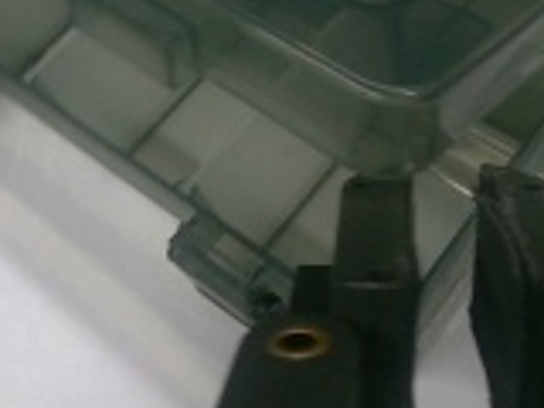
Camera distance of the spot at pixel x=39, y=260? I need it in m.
Maybe 0.197 m.
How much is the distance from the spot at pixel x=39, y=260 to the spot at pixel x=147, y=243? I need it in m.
It comes to 0.029 m.
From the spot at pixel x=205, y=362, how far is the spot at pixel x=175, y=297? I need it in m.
0.018 m or so.
